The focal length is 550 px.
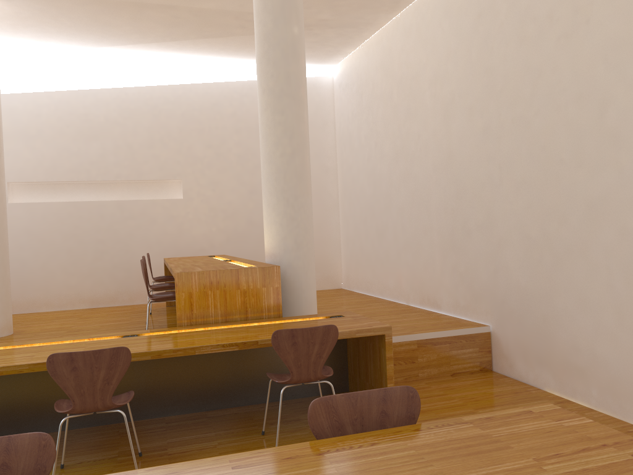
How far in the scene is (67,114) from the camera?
7005mm

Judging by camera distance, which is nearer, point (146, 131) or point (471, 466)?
point (471, 466)

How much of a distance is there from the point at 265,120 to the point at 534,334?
2.70 m

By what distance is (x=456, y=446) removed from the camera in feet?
5.04

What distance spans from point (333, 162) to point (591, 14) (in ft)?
16.0

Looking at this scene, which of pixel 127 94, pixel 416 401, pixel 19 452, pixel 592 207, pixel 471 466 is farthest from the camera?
pixel 127 94

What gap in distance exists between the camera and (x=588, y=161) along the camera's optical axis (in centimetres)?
348

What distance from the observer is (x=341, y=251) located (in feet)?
26.5

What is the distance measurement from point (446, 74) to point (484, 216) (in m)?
1.43

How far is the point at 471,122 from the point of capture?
185 inches

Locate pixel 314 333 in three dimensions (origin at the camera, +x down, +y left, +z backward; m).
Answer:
(0.53, 0.01, -3.06)

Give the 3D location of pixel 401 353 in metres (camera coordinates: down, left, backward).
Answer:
(0.91, -0.67, -4.33)

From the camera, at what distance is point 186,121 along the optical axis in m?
7.44

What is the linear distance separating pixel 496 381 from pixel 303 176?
2240mm

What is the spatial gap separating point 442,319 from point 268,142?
2.22 metres

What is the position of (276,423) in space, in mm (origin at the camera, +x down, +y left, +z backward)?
(1200, 261, -3529)

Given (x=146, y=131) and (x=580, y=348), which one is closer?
(x=580, y=348)

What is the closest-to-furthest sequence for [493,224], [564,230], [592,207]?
[592,207] → [564,230] → [493,224]

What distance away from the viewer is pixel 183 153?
7.42 metres

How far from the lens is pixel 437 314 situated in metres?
5.29

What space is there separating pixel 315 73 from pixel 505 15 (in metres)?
4.23

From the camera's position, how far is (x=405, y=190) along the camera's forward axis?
19.6 feet

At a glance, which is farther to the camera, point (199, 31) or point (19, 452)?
point (199, 31)
